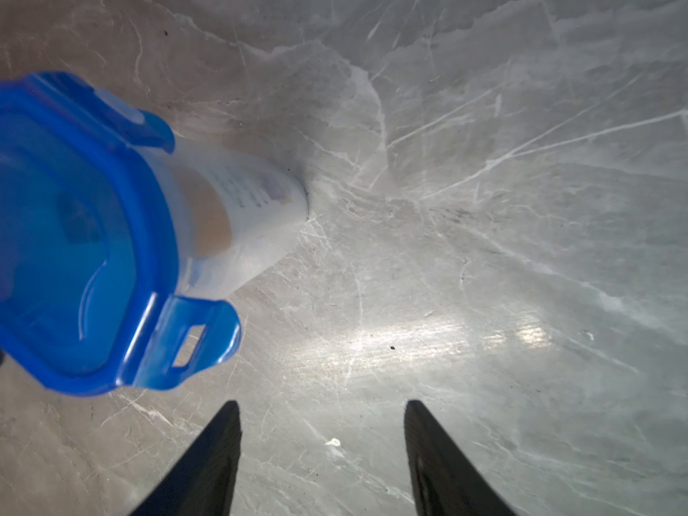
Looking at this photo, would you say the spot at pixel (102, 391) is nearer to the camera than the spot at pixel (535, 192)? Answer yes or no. yes
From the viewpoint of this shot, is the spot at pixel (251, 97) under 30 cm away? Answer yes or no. yes
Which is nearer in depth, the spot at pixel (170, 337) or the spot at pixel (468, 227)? the spot at pixel (170, 337)
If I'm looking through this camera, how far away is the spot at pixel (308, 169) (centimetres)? 20.6 cm
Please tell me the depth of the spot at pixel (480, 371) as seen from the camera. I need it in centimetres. 21.4 cm
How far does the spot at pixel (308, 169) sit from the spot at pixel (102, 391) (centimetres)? 16.3 cm
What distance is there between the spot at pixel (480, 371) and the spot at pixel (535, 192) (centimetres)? 11.7 cm
